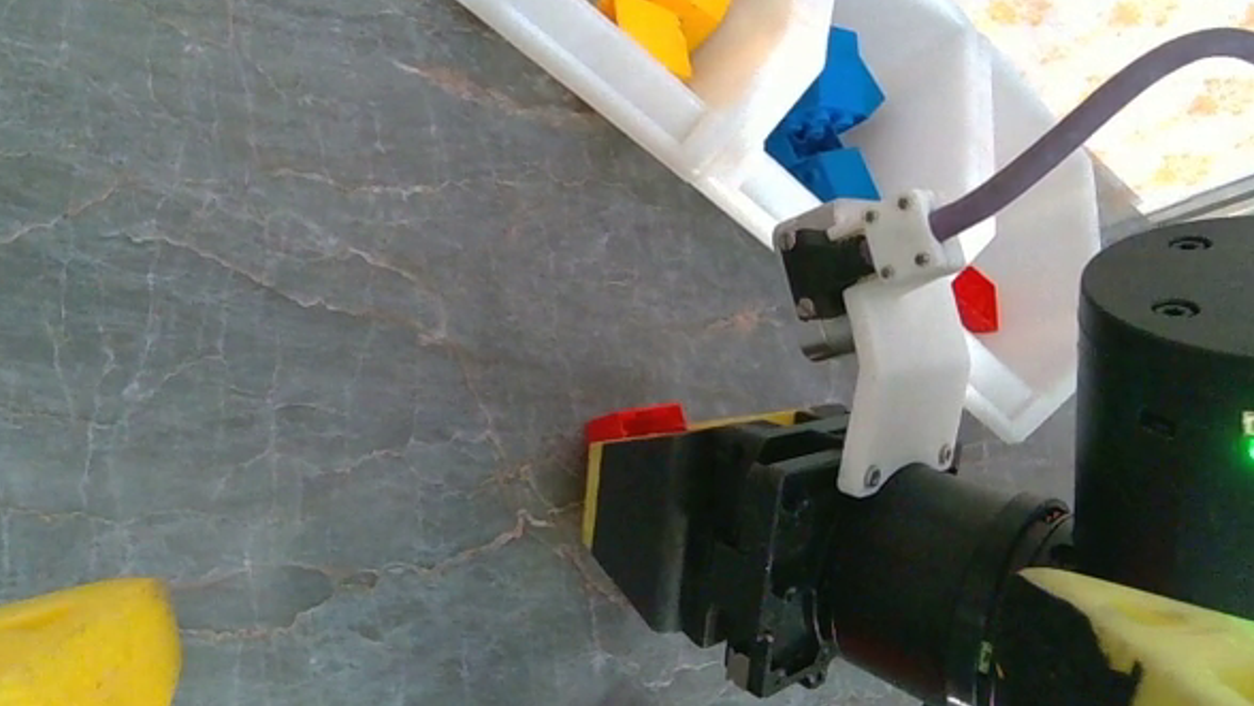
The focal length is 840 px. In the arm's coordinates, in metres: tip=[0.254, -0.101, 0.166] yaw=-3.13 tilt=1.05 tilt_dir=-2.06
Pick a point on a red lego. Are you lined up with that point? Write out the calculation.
Red lego: at (657, 412)
Spot straight below the gripper: (187, 649)
Gap right in the image ≈ 0.135 m
Gap up in the image ≈ 0.078 m
Image right, in the arm's axes = (cos(yaw), sin(yaw)) = (cos(-3.13), sin(-3.13)) = (-1.000, -0.012)
Image up, in the arm's axes = (-sin(yaw), cos(yaw)) = (0.012, -1.000)
Move = gap right × image right + gap up × image up = 0.135 × (-1.000, -0.012) + 0.078 × (0.012, -1.000) = (-0.134, -0.080) m
Target = tip + move = (0.254, -0.101) + (-0.134, -0.080) = (0.120, -0.181) m
Length of the move = √((-0.134)² + (-0.080)²) = 0.156 m
Lined up (within 0.02 m)? 0.156 ≥ 0.02, so no
